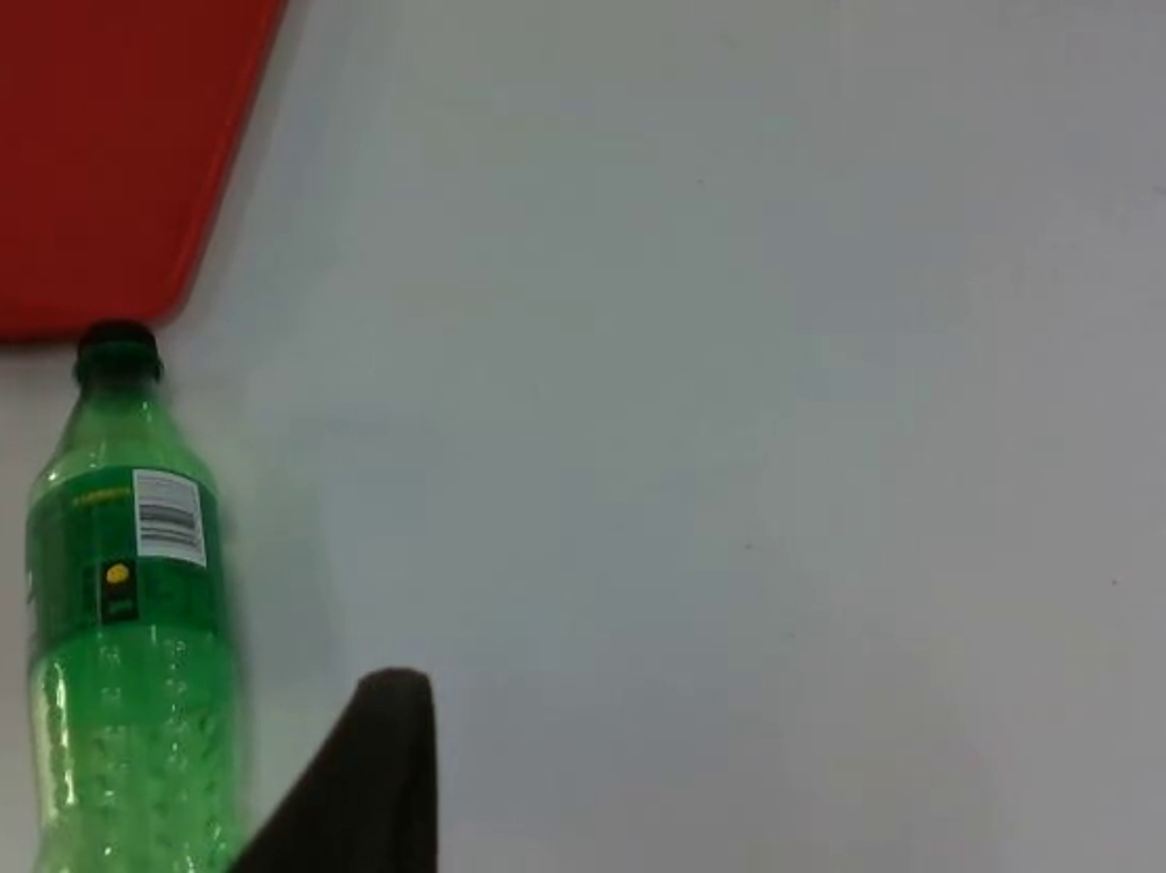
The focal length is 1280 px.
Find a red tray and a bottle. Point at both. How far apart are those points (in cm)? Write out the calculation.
Red tray: pixel (45, 32), depth ≈ 64.8 cm
Bottle: pixel (135, 684), depth ≈ 36.5 cm
Offset across the image ≈ 29.3 cm
Depth offset = 64.8 − 36.5 = 28.3 cm
Straight-line distance = √(offset across the image² + depth offset²) = √(29.3² + 28.3²) = 40.7 cm
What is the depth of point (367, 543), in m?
0.457
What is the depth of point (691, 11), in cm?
65.9
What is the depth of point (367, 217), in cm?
56.5
